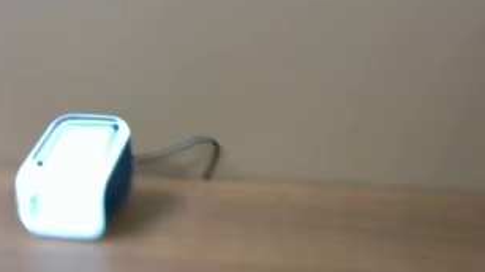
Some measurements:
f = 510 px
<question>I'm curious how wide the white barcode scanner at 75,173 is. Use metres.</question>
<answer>It measures about 0.112 metres.</answer>
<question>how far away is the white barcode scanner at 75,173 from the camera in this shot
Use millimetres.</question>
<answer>That's 504 millimetres.</answer>
